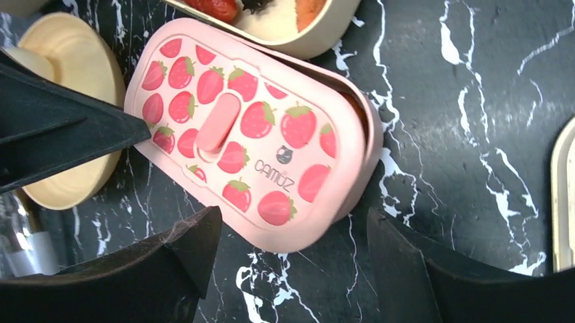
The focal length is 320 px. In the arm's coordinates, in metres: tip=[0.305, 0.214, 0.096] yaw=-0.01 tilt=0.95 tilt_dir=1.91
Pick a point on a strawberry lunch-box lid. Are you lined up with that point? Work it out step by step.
Strawberry lunch-box lid: at (257, 141)
Going straight down, the gripper lands at: (314, 209)
Gap right in the picture ~ -0.037 m
Gap up in the picture ~ 0.040 m
Picture right, in the arm's axes = (cos(yaw), sin(yaw)) = (cos(-0.01), sin(-0.01)) = (1.000, -0.010)
Picture up, in the arm's axes = (-sin(yaw), cos(yaw)) = (0.010, 1.000)
Move = gap right * picture right + gap up * picture up = -0.037 * (1.000, -0.010) + 0.040 * (0.010, 1.000) = (-0.037, 0.040) m
Target = tip + move = (0.305, 0.214) + (-0.037, 0.040) = (0.268, 0.254) m
Length of the move = sqrt((-0.037)**2 + 0.040**2) = 0.054 m
Lined up (within 0.02 m)? 0.054 >= 0.02, so no
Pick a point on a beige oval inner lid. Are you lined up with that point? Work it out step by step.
Beige oval inner lid: at (60, 36)
Going straight down, the gripper lands at: (314, 209)
Gap right in the picture ~ -0.315 m
Gap up in the picture ~ 0.172 m
Picture right, in the arm's axes = (cos(yaw), sin(yaw)) = (cos(-0.01), sin(-0.01)) = (1.000, -0.010)
Picture up, in the arm's axes = (-sin(yaw), cos(yaw)) = (0.010, 1.000)
Move = gap right * picture right + gap up * picture up = -0.315 * (1.000, -0.010) + 0.172 * (0.010, 1.000) = (-0.313, 0.175) m
Target = tip + move = (0.305, 0.214) + (-0.313, 0.175) = (-0.008, 0.389) m
Length of the move = sqrt((-0.313)**2 + 0.175**2) = 0.359 m
Lined up (within 0.02 m)? 0.359 >= 0.02, so no
